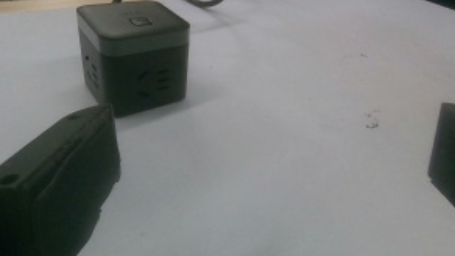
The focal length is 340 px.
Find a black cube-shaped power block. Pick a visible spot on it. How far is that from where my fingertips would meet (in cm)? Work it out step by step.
Where the fingertips would meet: pixel (268, 117), depth ≈ 11.4 cm
Black cube-shaped power block: pixel (133, 33), depth ≈ 19.9 cm
Forward = object depth - fingertip depth = 19.9 - 11.4 = 8.5 cm
Right of the fingertips ≈ -7.3 cm
Down from the fingertips ≈ -4.4 cm
Distance = sqrt(forward^2 + right^2 + down^2) = sqrt(8.5^2 + (-7.3)^2 + (-4.4)^2) = 12.0 cm
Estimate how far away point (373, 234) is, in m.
0.172
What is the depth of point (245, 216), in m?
0.171
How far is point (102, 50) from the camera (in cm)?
19.5
